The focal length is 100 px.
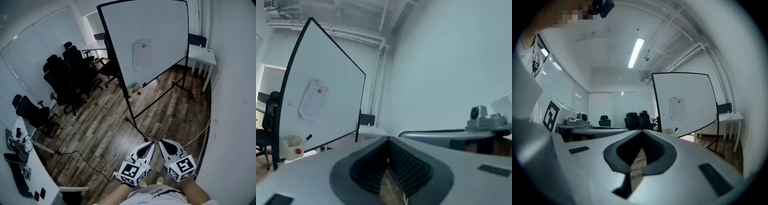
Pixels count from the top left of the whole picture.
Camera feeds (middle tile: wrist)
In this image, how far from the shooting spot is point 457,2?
0.660 meters

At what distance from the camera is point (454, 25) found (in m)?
0.772

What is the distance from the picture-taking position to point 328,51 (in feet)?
2.259

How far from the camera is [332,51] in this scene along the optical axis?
28.90 inches

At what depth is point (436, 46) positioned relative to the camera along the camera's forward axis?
3.471 ft

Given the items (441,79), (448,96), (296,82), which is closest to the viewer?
(296,82)

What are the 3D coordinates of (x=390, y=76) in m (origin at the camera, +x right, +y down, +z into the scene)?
(0.171, -0.664, 2.505)

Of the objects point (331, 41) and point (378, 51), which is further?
point (378, 51)

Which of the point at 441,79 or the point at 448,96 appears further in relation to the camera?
the point at 441,79

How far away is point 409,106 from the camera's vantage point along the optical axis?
5.050ft

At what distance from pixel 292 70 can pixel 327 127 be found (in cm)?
56.4

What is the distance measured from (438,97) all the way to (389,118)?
1286mm

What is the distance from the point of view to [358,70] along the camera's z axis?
4.216 ft

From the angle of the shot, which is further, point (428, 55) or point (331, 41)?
point (428, 55)

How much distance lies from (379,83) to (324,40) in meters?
1.864

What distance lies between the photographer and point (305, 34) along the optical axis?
0.444m

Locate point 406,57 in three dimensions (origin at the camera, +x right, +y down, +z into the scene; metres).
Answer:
(0.440, -0.883, 1.840)

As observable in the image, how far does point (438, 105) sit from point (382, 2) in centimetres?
260.0

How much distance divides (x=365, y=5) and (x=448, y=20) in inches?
86.70

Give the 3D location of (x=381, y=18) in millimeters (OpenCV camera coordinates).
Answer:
(-89, -2345, 2287)

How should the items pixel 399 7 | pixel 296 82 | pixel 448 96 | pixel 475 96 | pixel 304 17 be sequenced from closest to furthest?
pixel 296 82 → pixel 475 96 → pixel 448 96 → pixel 399 7 → pixel 304 17

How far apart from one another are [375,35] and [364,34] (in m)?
0.256

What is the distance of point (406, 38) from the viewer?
1.897 m
